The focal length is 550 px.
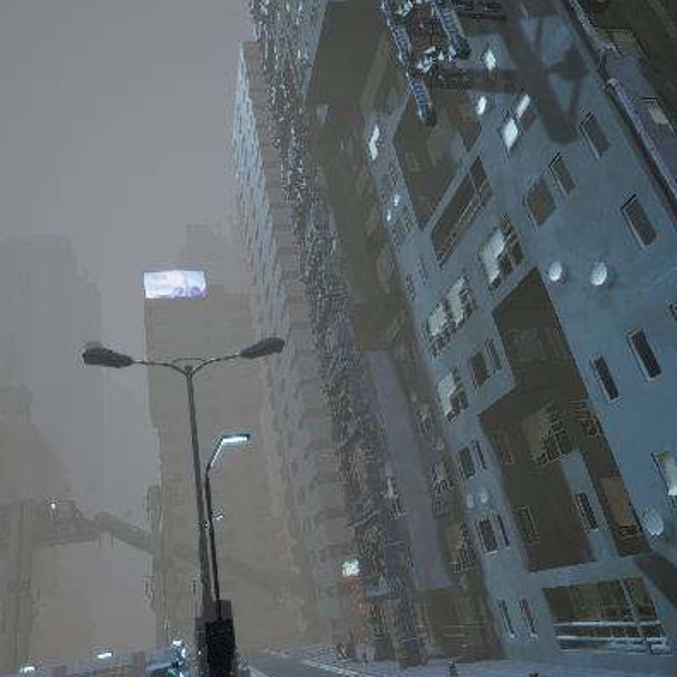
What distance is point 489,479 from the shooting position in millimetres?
21708

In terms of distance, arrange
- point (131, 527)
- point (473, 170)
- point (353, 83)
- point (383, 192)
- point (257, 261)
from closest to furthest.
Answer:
point (473, 170) → point (383, 192) → point (353, 83) → point (131, 527) → point (257, 261)

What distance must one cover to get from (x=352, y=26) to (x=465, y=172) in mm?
12758

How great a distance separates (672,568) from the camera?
14108 millimetres

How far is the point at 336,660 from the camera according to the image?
31.0 meters

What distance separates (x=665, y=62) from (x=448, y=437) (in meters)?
15.2

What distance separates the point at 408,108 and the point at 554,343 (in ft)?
44.6

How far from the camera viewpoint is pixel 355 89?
3309 cm

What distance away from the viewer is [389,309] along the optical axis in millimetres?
31098

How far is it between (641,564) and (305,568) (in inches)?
1714

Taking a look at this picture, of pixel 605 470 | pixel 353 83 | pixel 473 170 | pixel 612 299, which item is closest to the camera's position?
pixel 612 299

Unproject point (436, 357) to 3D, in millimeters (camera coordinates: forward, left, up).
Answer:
(25425, -4342, -921)

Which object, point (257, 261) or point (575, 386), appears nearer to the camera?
point (575, 386)

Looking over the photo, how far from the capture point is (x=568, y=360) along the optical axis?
68.6 feet

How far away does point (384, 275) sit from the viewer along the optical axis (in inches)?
1217

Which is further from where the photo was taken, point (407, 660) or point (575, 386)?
point (407, 660)

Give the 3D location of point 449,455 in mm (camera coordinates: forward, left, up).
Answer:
(24612, -4853, -5232)

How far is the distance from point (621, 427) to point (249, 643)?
63.5 metres

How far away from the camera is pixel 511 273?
19.9 metres

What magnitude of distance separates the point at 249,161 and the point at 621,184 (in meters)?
61.7

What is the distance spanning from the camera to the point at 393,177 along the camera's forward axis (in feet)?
95.6

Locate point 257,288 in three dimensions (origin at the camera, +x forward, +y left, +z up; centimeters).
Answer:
(7050, 1062, 627)

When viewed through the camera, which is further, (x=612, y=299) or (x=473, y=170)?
(x=473, y=170)
